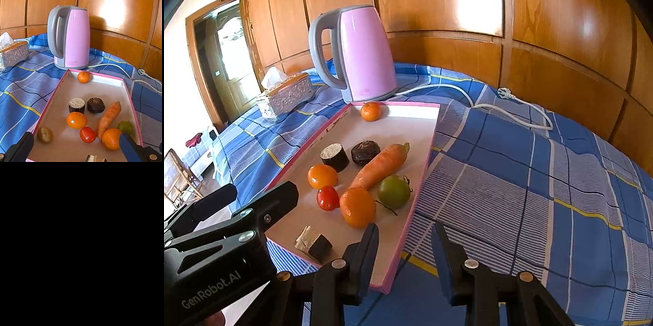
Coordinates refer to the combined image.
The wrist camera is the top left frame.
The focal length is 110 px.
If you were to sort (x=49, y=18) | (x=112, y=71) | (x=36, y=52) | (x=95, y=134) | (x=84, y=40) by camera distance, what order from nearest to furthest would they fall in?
(x=95, y=134)
(x=49, y=18)
(x=84, y=40)
(x=112, y=71)
(x=36, y=52)

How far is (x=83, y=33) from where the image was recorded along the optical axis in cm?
37.2

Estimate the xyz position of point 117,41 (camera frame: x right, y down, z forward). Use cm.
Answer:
(18.0, -20.3, 51.5)

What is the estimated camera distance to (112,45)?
533 millimetres

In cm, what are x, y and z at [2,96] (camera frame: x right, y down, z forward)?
(-21.6, 3.3, 25.7)

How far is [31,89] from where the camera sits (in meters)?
0.295

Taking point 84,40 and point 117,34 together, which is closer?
point 84,40

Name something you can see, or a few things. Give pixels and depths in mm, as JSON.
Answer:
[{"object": "pink-rimmed cardboard tray", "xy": [58, 103], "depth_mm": 252}]

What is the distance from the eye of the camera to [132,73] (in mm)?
468

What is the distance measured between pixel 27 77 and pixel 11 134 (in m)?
0.237

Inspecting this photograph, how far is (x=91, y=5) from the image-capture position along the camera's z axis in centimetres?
47.8

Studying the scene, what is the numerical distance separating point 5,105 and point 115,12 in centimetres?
57.3

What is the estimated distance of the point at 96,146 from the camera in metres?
0.172

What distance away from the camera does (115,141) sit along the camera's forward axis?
15.2 centimetres

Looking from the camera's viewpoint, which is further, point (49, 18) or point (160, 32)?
point (160, 32)

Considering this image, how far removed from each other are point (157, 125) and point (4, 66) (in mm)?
566

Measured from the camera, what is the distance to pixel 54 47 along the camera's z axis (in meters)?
0.335

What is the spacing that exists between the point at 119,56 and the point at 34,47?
0.497 meters
